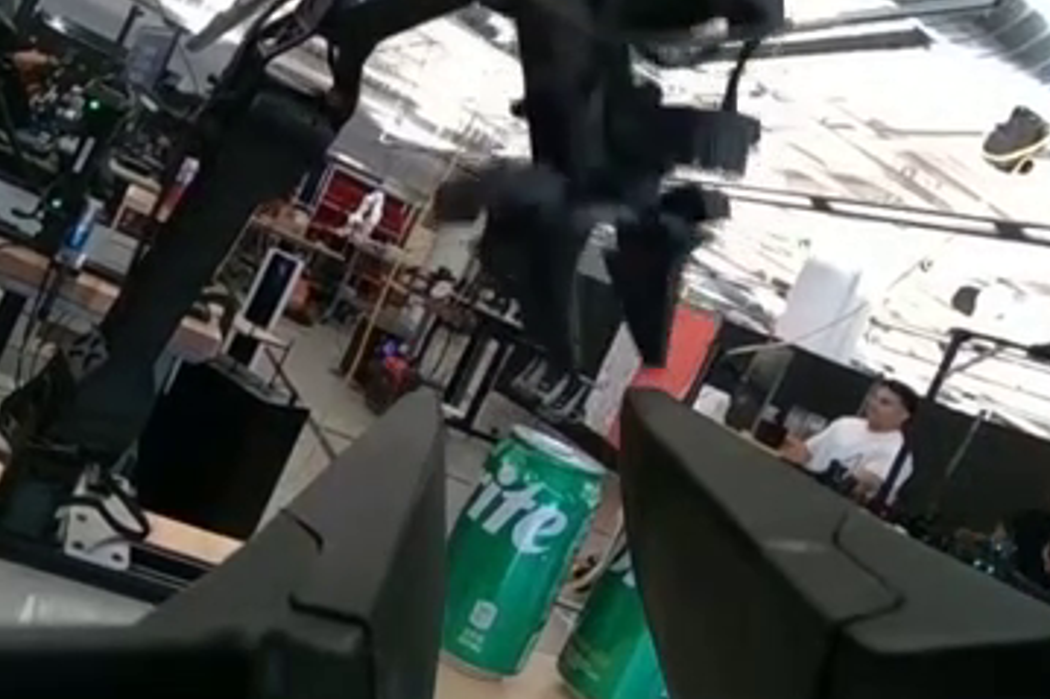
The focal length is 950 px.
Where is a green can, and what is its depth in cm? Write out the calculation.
Position in the image: (522, 530)
Edges: (458, 666), (560, 442)
Apparent size = sqrt((560 - 458)^2 + (666 - 442)^2) = 246 px
Real size ≈ 12.5 cm
Depth = focal length * real size / apparent size = 950 * 12.5 / 246 = 48.3 cm
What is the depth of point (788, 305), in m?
5.22
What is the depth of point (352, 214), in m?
5.22
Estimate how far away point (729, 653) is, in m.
0.08
